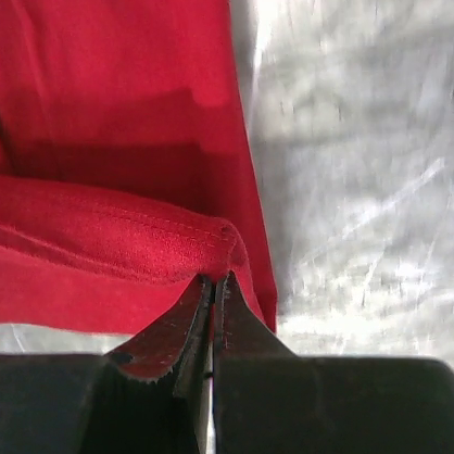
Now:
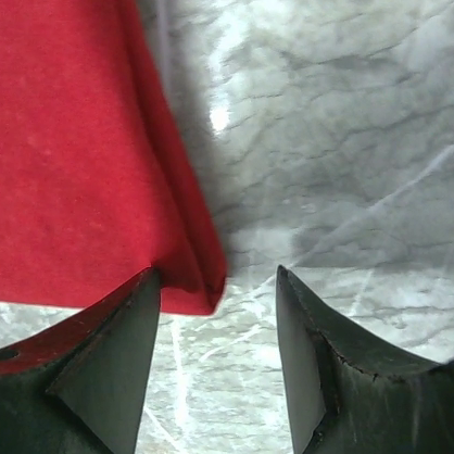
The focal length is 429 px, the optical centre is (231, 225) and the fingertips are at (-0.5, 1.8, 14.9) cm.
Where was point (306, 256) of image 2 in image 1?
[337, 242]
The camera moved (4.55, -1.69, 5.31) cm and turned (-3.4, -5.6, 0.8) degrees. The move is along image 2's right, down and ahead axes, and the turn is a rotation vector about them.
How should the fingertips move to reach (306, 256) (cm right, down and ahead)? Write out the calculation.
Same point in image 1: (337, 242)
Lens distortion: small
Without the rotation = (337, 242) rotated by (3.4, 5.6, -0.8) degrees = (383, 215)
Parallax in x = 383 - 306 = 77 px
Pixels from centre = 383 - 231 = 152 px
Depth = (focal length * move right - pixels from centre * move ahead) / parallax = (429 * 4.55 - 152 * 5.31) / 77 = (1951.95 - 807.12) / 77 = 1144.83 / 77 = 14.9 cm
Right of the camera = (x - centre x) * depth / focal length = (306 - 231) * 14.9 / 429 = 2.6 cm
Down from the camera = (y - centre y) * depth / focal length = (256 - 225) * 14.9 / 429 = 1.1 cm
Offset = (right, down, depth) - fingertips = (2.6, 1.1, 14.9) - (-0.5, 1.8, 14.9) = (3.1, -0.7, 0.0) cm
Between the fingers? maybe
